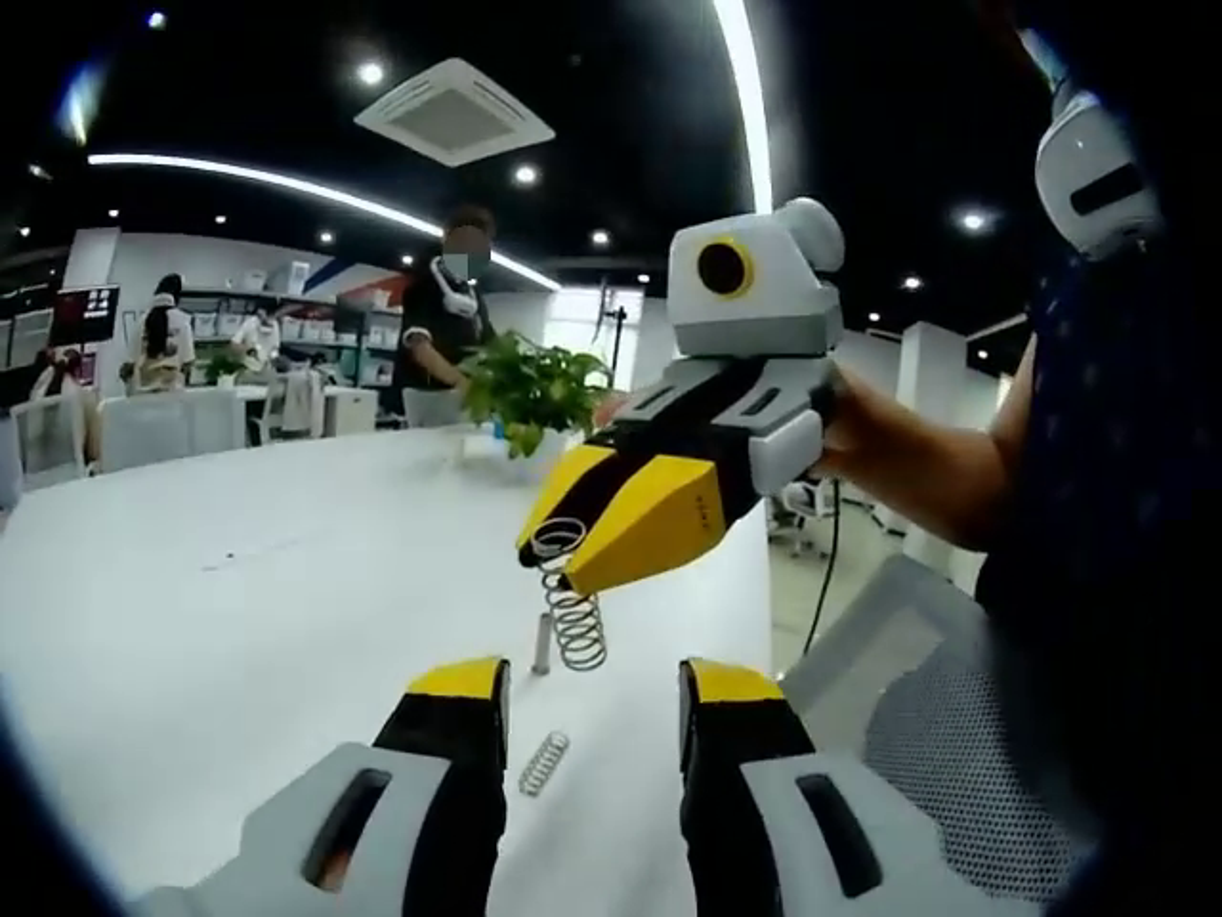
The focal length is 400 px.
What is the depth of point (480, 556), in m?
0.502
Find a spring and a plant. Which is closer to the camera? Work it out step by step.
Spring: pixel (537, 772), depth ~ 20.4 cm
Plant: pixel (527, 386), depth ~ 79.7 cm
Depths: 20.4 < 79.7
Closer: spring
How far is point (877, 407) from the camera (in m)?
0.190
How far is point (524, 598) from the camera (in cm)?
42.1
